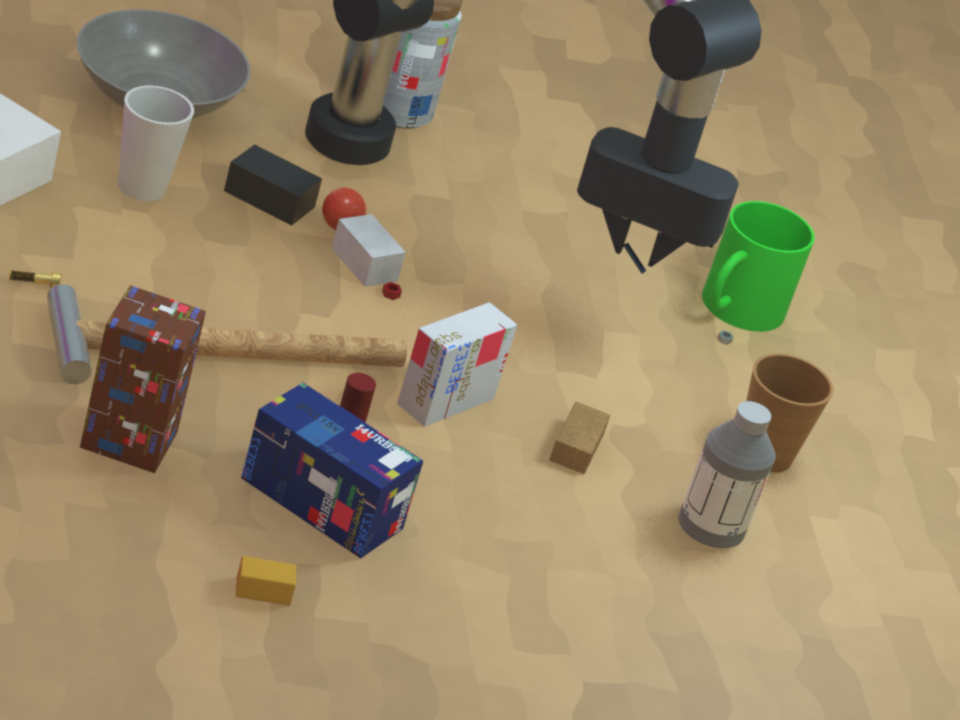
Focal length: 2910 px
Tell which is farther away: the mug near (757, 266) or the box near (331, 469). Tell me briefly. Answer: Probably the mug.
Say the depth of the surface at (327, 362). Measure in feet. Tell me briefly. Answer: Depth: 8.6 feet.
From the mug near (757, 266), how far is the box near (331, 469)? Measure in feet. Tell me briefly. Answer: They're about 1.9 feet apart.
